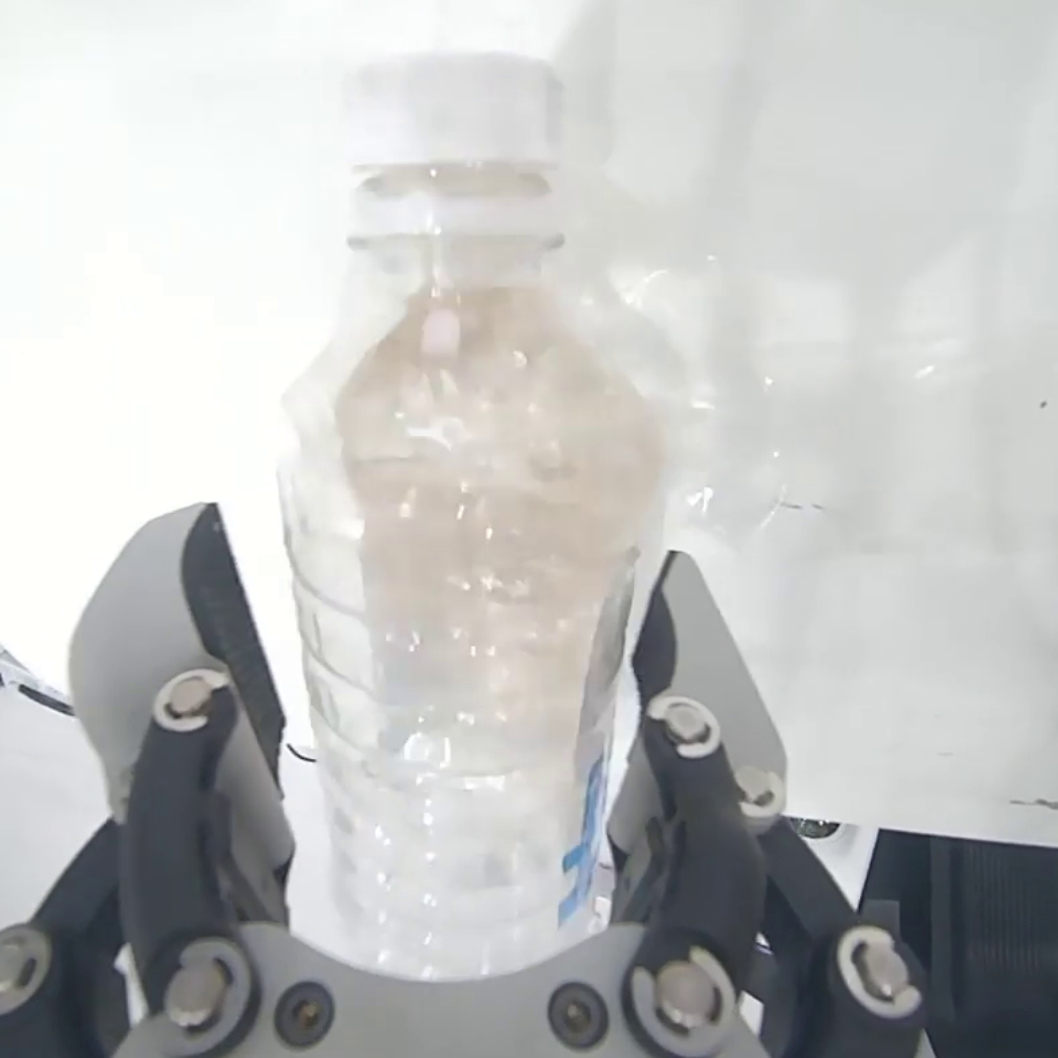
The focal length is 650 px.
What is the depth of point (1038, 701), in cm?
14.5
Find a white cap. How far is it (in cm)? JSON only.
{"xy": [439, 108], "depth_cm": 11.0}
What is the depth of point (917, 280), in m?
0.106
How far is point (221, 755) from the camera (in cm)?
8.5
